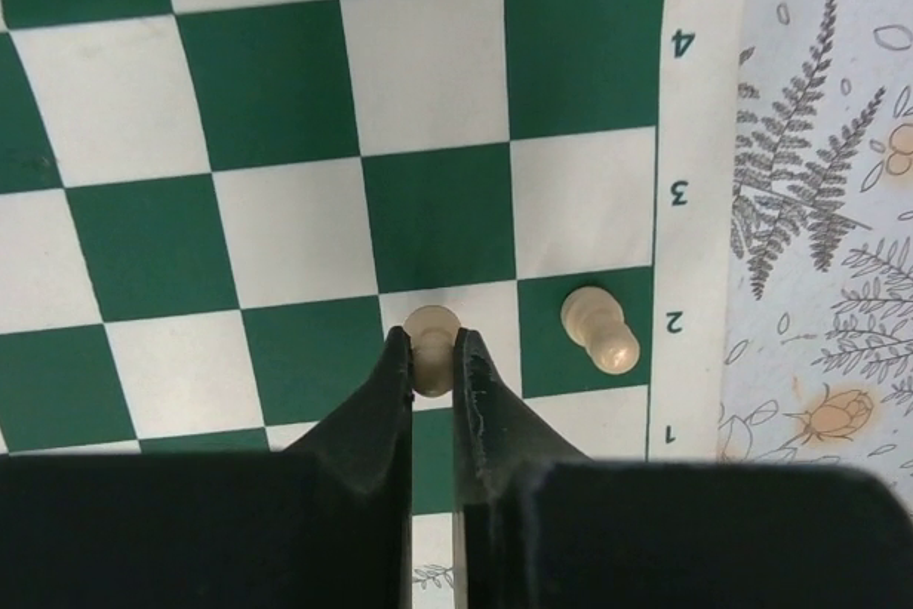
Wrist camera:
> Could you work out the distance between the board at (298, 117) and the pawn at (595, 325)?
about 8.8 cm
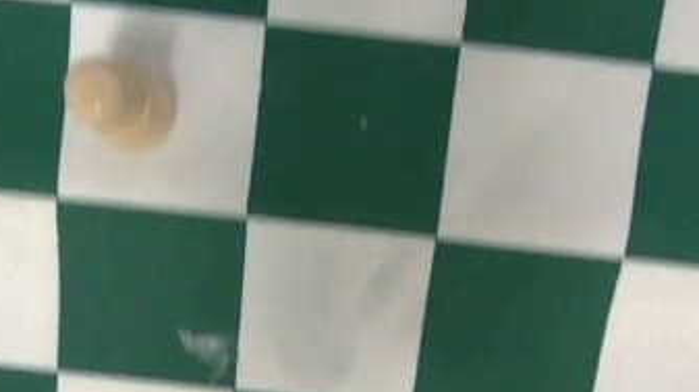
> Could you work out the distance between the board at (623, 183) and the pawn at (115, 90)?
about 9.6 cm
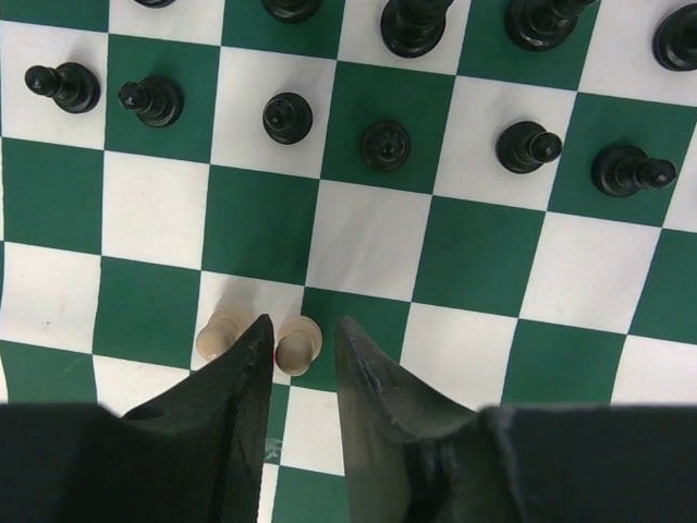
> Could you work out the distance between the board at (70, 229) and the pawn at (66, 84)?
about 4.9 cm
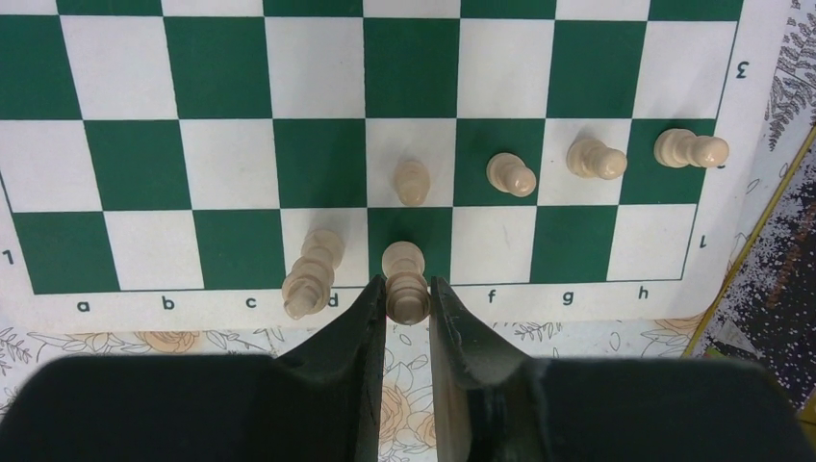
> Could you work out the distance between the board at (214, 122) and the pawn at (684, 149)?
about 18.9 cm
